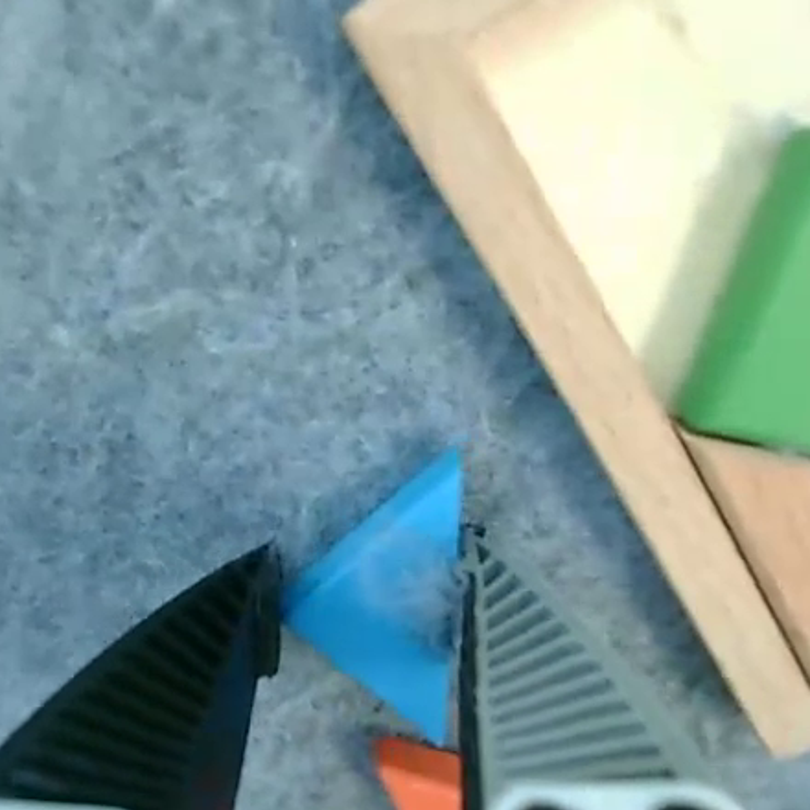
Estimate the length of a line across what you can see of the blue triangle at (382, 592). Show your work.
Physical span ≈ 2.1 cm
Opposite edges: (292, 587), (441, 596)
Span in pixels = sqrt((441 - 292)^2 + (596 - 587)^2) = 149 px
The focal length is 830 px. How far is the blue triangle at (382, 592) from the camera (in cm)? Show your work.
Distance = focal length * physical span / span in pixels = 830 * 2.1 / 149 = 11.7 cm
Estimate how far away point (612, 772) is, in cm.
8.0
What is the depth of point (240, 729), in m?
0.107
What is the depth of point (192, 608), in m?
0.106
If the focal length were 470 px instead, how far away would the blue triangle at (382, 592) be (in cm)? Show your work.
Distance = focal length * physical span / span in pixels = 470 * 2.1 / 149 = 6.6 cm
